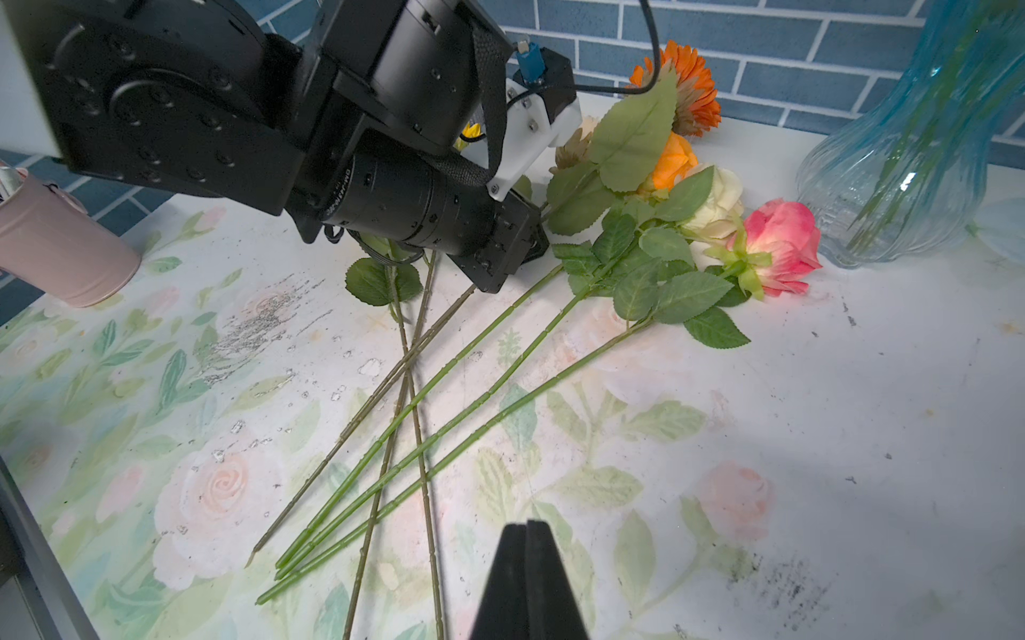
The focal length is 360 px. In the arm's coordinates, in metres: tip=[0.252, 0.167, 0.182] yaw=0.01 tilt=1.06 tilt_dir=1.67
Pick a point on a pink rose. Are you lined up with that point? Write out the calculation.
Pink rose: pixel (783, 243)
Going straight down, the gripper lands at: (559, 569)
Gap right in the image ≈ 0.190 m
Gap up in the image ≈ 0.204 m
Image right, in the arm's axes = (cos(yaw), sin(yaw)) = (cos(0.01), sin(0.01)) = (1.000, 0.010)
Image up, in the arm's axes = (-sin(yaw), cos(yaw)) = (-0.010, 1.000)
Move = gap right × image right + gap up × image up = 0.190 × (1.000, 0.010) + 0.204 × (-0.010, 1.000) = (0.188, 0.206) m
Target = tip + move = (0.252, 0.167) + (0.188, 0.206) = (0.440, 0.373) m
Length of the move = √(0.188² + 0.206²) = 0.279 m
Lined up (within 0.02 m)? 0.279 ≥ 0.02, so no
